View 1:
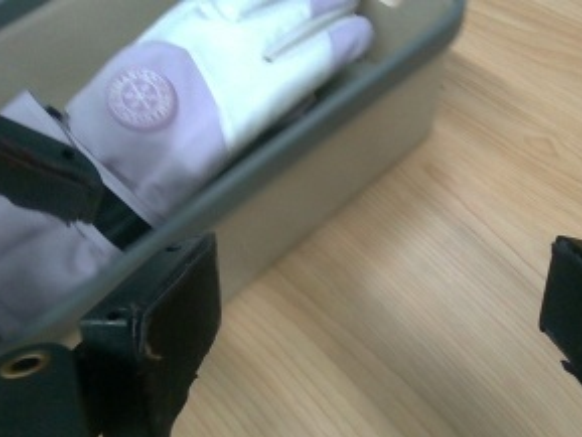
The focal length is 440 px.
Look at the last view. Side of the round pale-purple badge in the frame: left.
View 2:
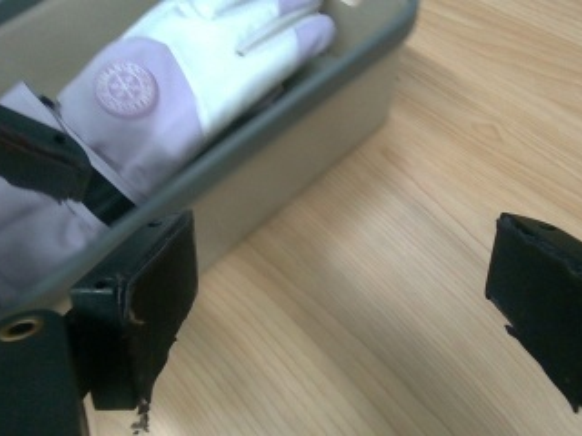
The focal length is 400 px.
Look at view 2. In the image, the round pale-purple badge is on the left.
